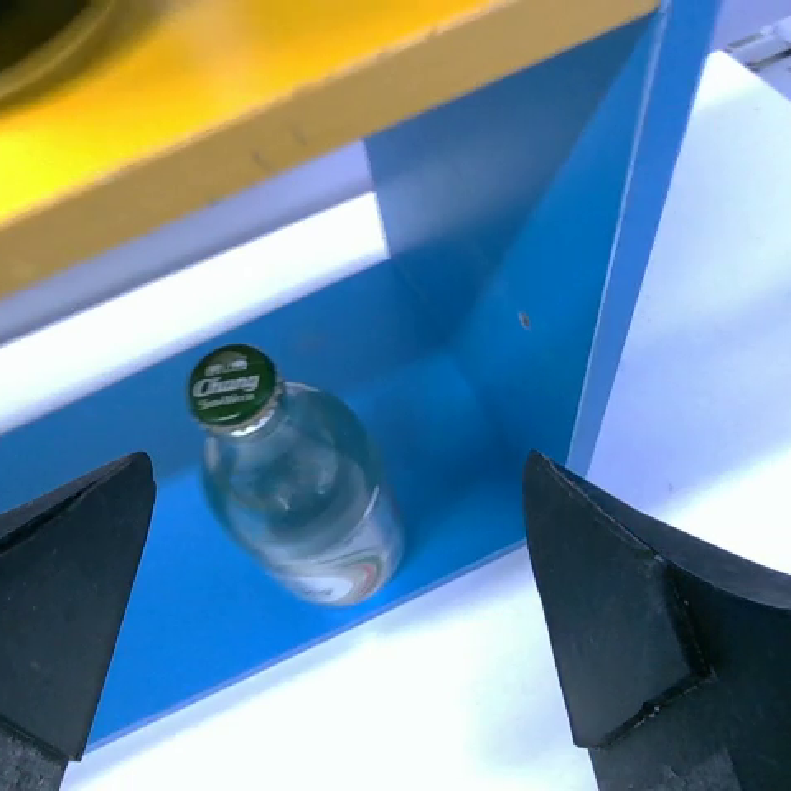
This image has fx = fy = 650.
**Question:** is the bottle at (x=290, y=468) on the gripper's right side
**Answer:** No.

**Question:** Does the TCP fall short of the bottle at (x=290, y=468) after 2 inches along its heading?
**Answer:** No.

